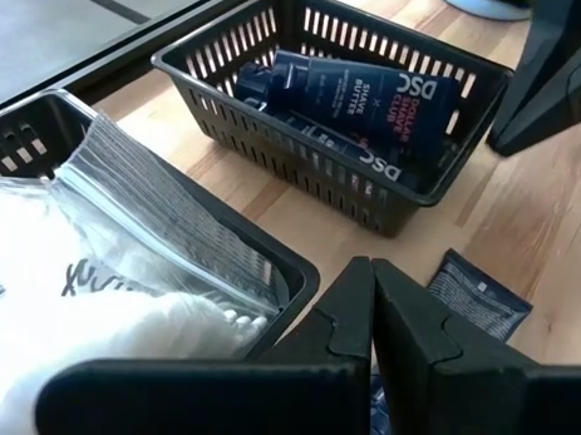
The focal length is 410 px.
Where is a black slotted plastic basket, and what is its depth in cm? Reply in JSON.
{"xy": [294, 20], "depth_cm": 26.1}
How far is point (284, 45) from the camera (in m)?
0.271
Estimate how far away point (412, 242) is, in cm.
20.9
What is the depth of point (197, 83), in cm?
19.3
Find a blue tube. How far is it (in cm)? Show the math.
Location: (388, 103)
Opposite edges: (275, 61), (446, 122)
Span in pixels = sqrt((446 - 275)^2 + (122 - 61)^2) = 182 px
Actual span: about 9.7 cm
Distance from the camera = focal length * actual span / span in pixels = 410 * 9.7 / 182 = 21.9 cm
